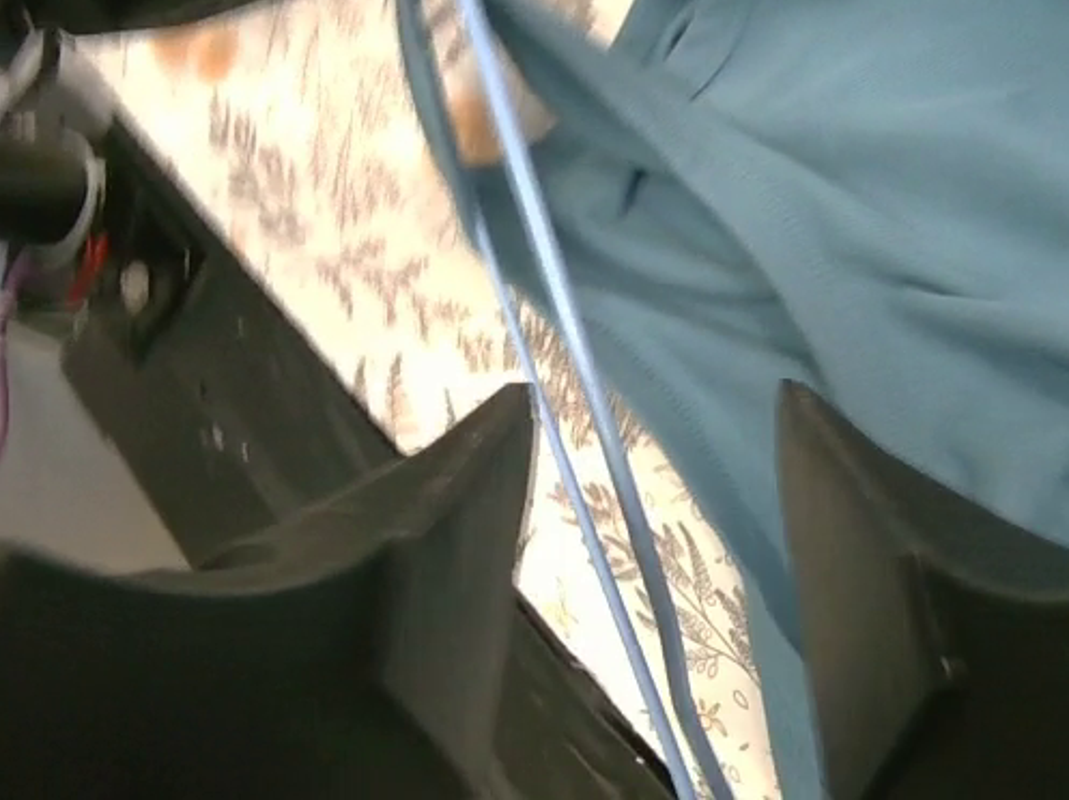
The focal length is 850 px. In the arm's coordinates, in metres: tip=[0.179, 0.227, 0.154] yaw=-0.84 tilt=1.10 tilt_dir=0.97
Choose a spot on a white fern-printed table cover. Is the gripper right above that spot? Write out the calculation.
White fern-printed table cover: at (272, 106)
Where the gripper would land: (842, 420)
Error right in the image ~ -0.269 m
Error up in the image ~ 0.152 m
Image right, in the arm's axes = (cos(yaw), sin(yaw)) = (cos(-0.84), sin(-0.84)) = (0.667, -0.745)
Image up, in the arm's axes = (-sin(yaw), cos(yaw)) = (0.745, 0.667)
Move = error right * image right + error up * image up = -0.269 * (0.667, -0.745) + 0.152 * (0.745, 0.667) = (-0.066, 0.302) m
Target = tip + move = (0.179, 0.227) + (-0.066, 0.302) = (0.113, 0.529) m
Length of the move = sqrt((-0.066)**2 + 0.302**2) = 0.309 m
Lined up (within 0.02 m)? 0.309 >= 0.02, so no
